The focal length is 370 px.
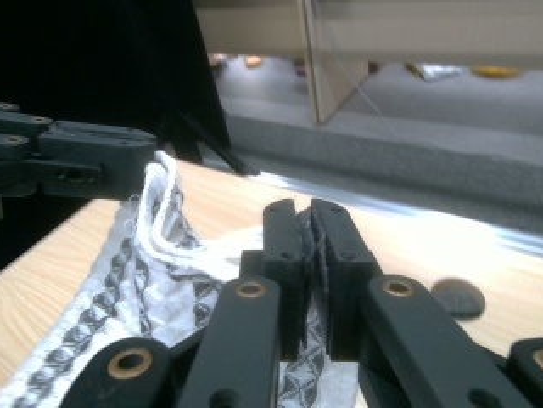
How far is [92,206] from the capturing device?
59.0cm

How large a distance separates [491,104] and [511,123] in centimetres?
16.8

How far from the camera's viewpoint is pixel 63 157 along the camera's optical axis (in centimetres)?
13.7

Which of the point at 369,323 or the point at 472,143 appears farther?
the point at 472,143

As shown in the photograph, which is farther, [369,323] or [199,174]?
[199,174]

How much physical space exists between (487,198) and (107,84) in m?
1.359

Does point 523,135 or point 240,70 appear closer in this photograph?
point 523,135

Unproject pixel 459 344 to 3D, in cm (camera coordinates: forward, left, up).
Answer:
(5.5, -2.8, -2.1)

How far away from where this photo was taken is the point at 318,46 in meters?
1.571

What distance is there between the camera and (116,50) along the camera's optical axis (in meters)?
1.258

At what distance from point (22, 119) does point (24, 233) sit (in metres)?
1.004

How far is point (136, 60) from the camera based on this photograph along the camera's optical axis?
133.7cm

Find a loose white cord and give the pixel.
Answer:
[146, 232]

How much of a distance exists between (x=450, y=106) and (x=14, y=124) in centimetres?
185.3

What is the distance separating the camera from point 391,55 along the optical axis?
56.87 inches

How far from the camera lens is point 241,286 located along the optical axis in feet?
0.224

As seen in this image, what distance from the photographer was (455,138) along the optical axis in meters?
1.519

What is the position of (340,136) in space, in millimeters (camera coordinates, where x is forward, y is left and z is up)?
(1687, -313, 305)
